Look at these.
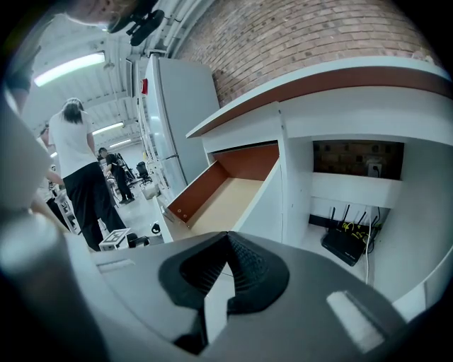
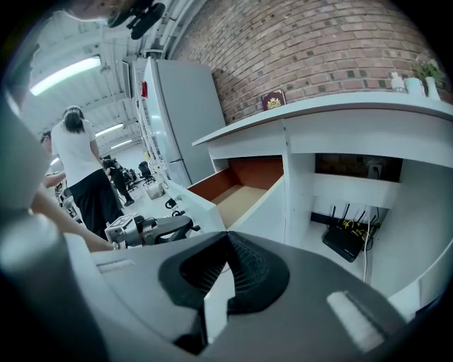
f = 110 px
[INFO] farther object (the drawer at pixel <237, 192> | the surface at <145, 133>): the surface at <145, 133>
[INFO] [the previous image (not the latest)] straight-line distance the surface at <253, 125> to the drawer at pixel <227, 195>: 264 mm
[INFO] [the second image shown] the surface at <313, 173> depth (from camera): 494 mm
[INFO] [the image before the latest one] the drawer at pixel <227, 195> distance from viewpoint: 403 mm
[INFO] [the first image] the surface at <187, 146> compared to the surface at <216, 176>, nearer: the surface at <216, 176>
